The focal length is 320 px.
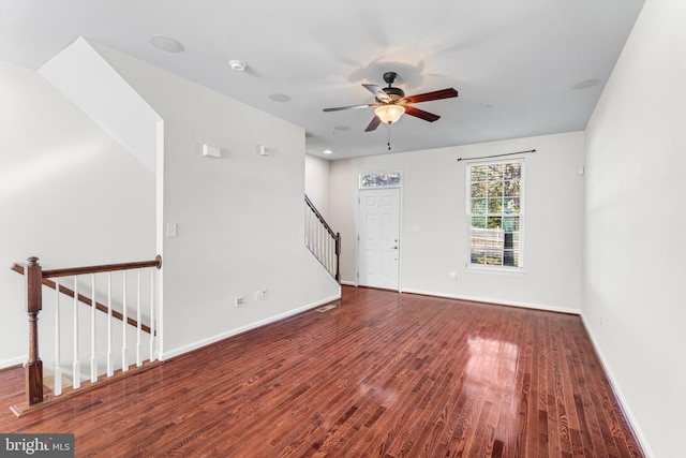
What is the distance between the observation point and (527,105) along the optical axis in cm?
385

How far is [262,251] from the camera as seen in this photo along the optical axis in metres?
4.20

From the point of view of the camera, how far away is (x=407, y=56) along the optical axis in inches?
109

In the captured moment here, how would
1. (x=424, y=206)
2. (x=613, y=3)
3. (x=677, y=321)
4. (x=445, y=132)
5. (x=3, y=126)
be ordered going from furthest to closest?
(x=424, y=206)
(x=445, y=132)
(x=3, y=126)
(x=613, y=3)
(x=677, y=321)

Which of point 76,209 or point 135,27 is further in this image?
point 76,209

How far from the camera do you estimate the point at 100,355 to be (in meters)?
3.82

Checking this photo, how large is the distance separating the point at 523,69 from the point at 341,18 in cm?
185

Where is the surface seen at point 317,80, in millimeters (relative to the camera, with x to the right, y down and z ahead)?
(-258, -1516, 3252)

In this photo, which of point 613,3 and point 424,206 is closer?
point 613,3

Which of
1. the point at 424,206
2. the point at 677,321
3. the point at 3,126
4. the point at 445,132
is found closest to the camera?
the point at 677,321

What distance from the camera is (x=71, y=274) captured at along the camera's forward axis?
2486mm

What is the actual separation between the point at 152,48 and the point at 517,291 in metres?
5.83

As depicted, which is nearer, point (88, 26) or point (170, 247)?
point (88, 26)

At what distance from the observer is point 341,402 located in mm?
2430

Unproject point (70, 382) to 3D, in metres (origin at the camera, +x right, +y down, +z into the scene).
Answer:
(-3.02, 1.70, 3.51)

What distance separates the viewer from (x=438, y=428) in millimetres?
2135

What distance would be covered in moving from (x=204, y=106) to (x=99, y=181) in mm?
1514

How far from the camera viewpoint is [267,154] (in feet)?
13.9

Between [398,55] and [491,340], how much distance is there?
3.27 metres

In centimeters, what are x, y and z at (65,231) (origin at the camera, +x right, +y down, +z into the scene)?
(-295, 2, 338)

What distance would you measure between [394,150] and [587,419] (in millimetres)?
5000

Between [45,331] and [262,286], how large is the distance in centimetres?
223

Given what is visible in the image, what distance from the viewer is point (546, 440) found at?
6.63ft
